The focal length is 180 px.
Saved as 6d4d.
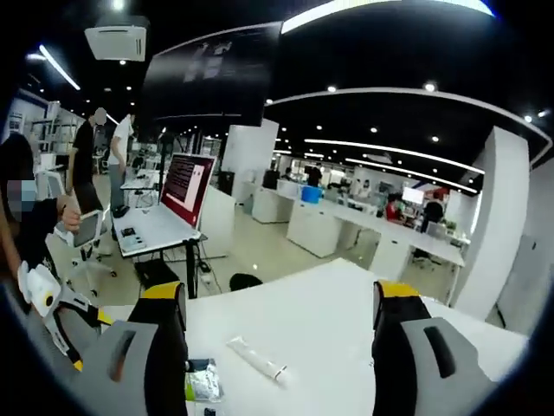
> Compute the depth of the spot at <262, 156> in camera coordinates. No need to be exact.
roughly 16 feet
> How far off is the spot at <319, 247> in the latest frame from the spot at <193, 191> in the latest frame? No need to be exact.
roughly 8 feet
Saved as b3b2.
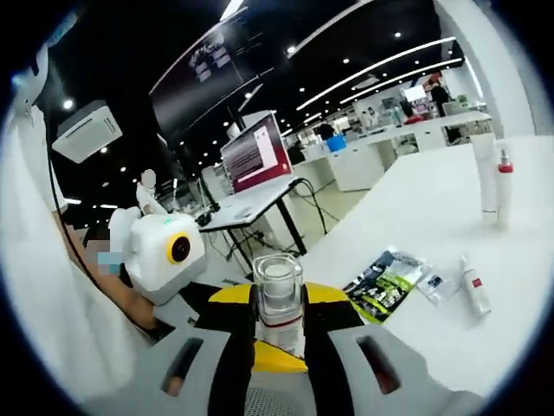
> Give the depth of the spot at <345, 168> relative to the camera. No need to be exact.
roughly 9 feet
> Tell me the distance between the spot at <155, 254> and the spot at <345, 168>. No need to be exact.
roughly 10 feet
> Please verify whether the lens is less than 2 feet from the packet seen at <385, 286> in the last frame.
yep
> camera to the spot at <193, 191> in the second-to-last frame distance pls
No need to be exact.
roughly 2 feet
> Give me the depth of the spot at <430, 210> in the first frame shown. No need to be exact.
roughly 9 feet
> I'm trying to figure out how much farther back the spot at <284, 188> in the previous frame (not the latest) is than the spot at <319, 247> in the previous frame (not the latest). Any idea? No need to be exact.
roughly 3 feet
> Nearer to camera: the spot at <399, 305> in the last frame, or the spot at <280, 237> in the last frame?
the spot at <399, 305> in the last frame
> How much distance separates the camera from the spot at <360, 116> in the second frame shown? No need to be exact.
roughly 16 feet
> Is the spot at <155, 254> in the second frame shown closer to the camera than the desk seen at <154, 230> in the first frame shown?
yep
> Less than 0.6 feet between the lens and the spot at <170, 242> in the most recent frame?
yep
